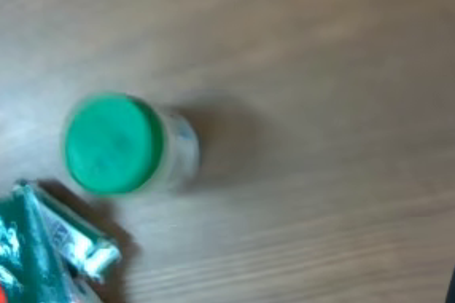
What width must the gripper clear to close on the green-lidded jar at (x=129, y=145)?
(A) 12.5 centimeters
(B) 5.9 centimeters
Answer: (B)
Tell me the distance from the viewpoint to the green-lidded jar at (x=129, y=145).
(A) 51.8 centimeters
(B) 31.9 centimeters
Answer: (B)
